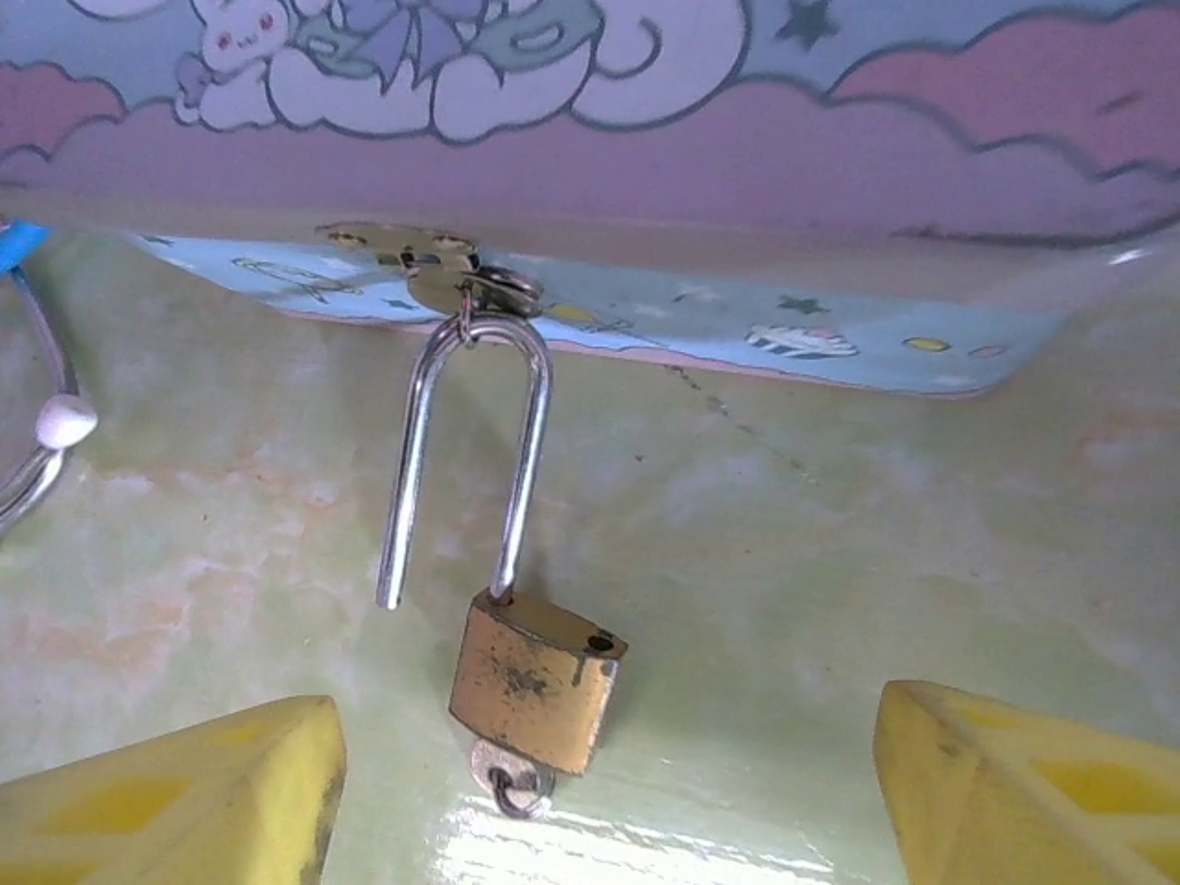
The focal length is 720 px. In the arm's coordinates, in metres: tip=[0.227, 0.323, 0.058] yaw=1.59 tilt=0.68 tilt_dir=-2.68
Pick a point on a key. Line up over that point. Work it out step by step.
Key: pixel (507, 775)
Where the gripper would land: (689, 671)
Gap right in the image ~ -0.037 m
Gap up in the image ~ -0.021 m
Image right, in the arm's axes = (cos(yaw), sin(yaw)) = (cos(1.59), sin(1.59)) = (-0.019, 1.000)
Image up, in the arm's axes = (-sin(yaw), cos(yaw)) = (-1.000, -0.019)
Move = gap right * image right + gap up * image up = -0.037 * (-0.019, 1.000) + (-0.021) * (-1.000, -0.019) = (0.022, -0.037) m
Goal = tip + move = (0.227, 0.323) + (0.022, -0.037) = (0.249, 0.286) m
Distance to move = sqrt(0.022**2 + (-0.037)**2) = 0.043 m
Lined up before moving (within 0.02 m)? 0.043 >= 0.02, so no
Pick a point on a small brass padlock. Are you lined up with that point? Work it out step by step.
Small brass padlock: pixel (535, 683)
Where the gripper would land: (689, 671)
Gap right in the image ~ -0.024 m
Gap up in the image ~ -0.001 m
Image right, in the arm's axes = (cos(yaw), sin(yaw)) = (cos(1.59), sin(1.59)) = (-0.019, 1.000)
Image up, in the arm's axes = (-sin(yaw), cos(yaw)) = (-1.000, -0.019)
Move = gap right * image right + gap up * image up = -0.024 * (-0.019, 1.000) + (-0.001) * (-1.000, -0.019) = (0.001, -0.024) m
Goal = tip + move = (0.227, 0.323) + (0.001, -0.024) = (0.228, 0.299) m
Distance to move = sqrt(0.001**2 + (-0.024)**2) = 0.024 m
Lined up (within 0.02 m)? 0.024 >= 0.02, so no
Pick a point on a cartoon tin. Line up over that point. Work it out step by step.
Cartoon tin: pixel (609, 166)
Where the gripper would land: (689, 671)
Gap right in the image ~ 0.011 m, after correcting for the viewing angle (in raw pixels, the point is left of the landing spot)
Gap up in the image ~ 0.061 m
Image right, in the arm's axes = (cos(yaw), sin(yaw)) = (cos(1.59), sin(1.59)) = (-0.019, 1.000)
Image up, in the arm's axes = (-sin(yaw), cos(yaw)) = (-1.000, -0.019)
Move = gap right * image right + gap up * image up = 0.011 * (-0.019, 1.000) + 0.061 * (-1.000, -0.019) = (-0.061, 0.010) m
Goal = tip + move = (0.227, 0.323) + (-0.061, 0.010) = (0.166, 0.333) m
Distance to move = sqrt((-0.061)**2 + 0.010**2) = 0.062 m
Lined up before moving (within 0.02 m)? 0.062 >= 0.02, so no
